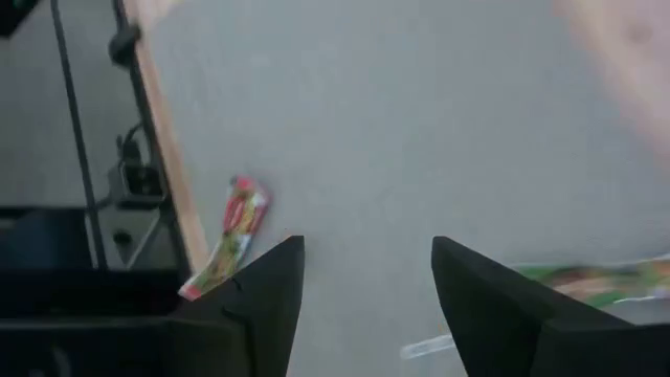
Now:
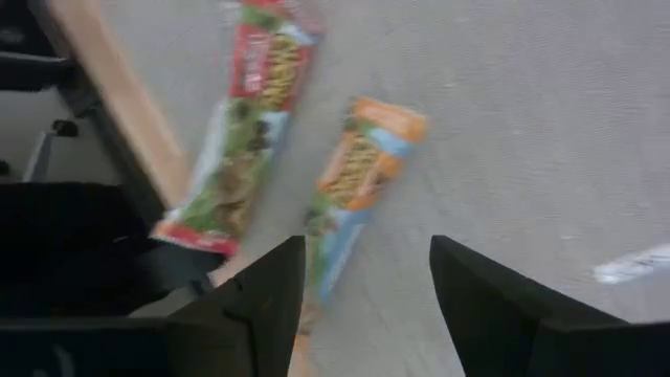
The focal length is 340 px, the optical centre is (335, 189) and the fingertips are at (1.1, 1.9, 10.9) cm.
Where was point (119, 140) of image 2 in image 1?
[181, 245]
